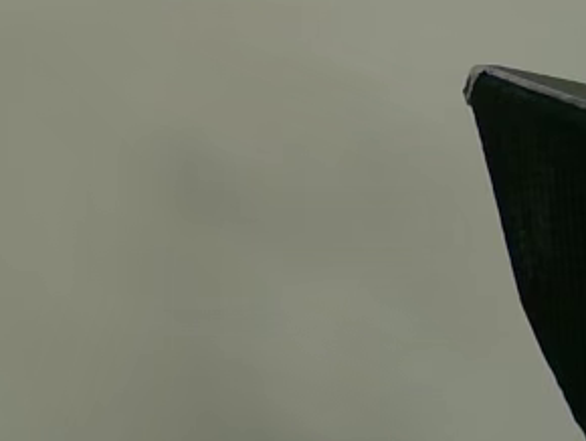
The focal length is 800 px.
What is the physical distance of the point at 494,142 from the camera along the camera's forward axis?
0.327 ft

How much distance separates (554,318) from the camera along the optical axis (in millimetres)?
87

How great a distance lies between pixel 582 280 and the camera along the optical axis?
0.268 ft

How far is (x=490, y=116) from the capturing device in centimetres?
10.0
